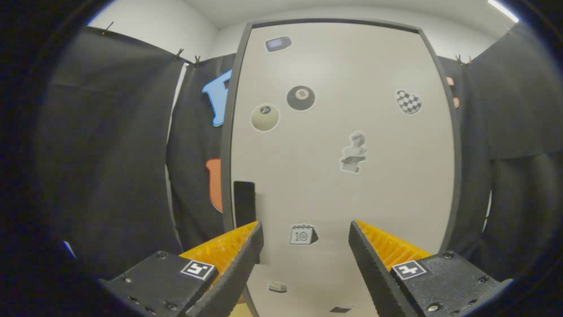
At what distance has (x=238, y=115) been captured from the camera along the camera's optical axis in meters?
0.284

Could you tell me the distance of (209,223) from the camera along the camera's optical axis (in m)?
0.860

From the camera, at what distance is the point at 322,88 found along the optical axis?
0.262 meters

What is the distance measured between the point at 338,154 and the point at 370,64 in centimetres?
19.6

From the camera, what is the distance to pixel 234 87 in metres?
0.289

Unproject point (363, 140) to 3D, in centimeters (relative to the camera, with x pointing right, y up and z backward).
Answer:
(11.9, 2.9, -24.4)

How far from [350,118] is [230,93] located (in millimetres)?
206

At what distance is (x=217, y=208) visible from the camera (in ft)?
2.800

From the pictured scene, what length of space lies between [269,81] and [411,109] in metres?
0.245

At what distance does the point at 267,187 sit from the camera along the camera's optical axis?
26.6 cm

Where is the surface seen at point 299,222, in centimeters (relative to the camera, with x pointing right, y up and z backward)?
(2.4, -10.8, -25.2)

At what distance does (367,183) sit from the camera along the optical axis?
238 mm

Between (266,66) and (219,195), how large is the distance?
0.750 meters

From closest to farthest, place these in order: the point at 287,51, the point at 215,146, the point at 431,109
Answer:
the point at 431,109 → the point at 287,51 → the point at 215,146

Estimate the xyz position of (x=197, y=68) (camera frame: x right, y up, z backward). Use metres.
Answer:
(-0.608, 0.694, -1.010)

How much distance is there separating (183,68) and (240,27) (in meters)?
0.982

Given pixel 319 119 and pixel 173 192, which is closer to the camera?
pixel 319 119

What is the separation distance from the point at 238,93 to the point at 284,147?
0.136m

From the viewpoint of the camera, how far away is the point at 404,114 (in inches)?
9.18

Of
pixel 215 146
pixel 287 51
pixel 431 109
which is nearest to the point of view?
pixel 431 109

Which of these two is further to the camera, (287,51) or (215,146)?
(215,146)

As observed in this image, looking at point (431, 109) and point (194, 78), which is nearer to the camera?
point (431, 109)

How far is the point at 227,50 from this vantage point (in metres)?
1.368
